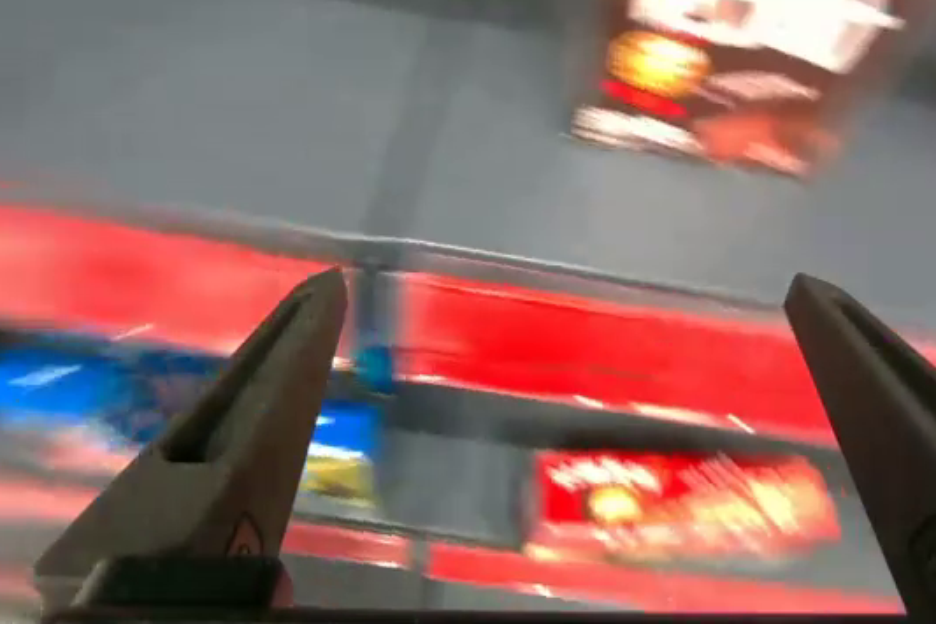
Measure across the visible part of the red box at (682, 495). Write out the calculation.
Physical span ~ 8.8 cm
Endpoints: (681, 559), (684, 455)
Span in pixels = sqrt((684 - 681)**2 + (559 - 455)**2) = 104 px
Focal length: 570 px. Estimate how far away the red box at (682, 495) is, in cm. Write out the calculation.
Depth = focal length * physical span / span in pixels = 570 * 8.8 / 104 = 48.2 cm
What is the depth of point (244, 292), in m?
0.193
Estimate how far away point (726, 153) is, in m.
0.216
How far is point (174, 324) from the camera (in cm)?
20.0
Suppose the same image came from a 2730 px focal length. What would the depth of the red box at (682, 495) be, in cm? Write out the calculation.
Depth = focal length * physical span / span in pixels = 2730 * 8.8 / 104 = 231.0 cm
